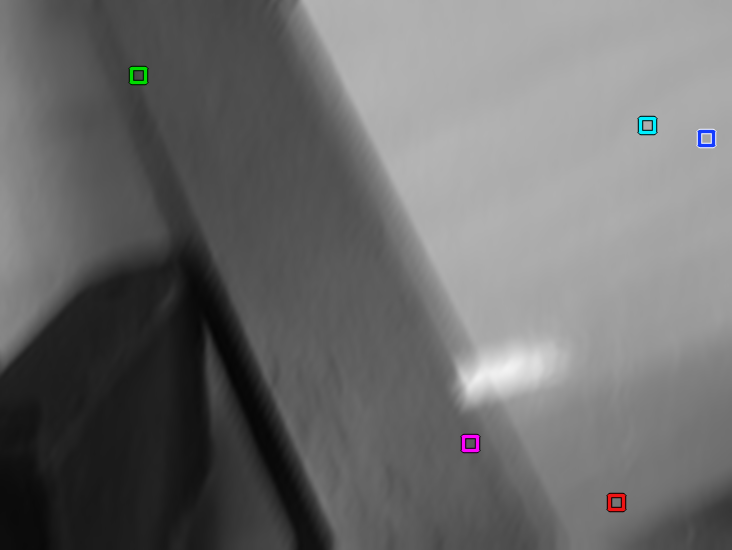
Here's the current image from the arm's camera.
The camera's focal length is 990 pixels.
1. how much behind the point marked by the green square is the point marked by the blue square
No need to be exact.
78 millimeters
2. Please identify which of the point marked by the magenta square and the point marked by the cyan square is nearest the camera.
The point marked by the magenta square
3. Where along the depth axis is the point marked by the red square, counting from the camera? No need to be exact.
139 millimeters
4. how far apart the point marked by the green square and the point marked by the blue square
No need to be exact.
113 millimeters
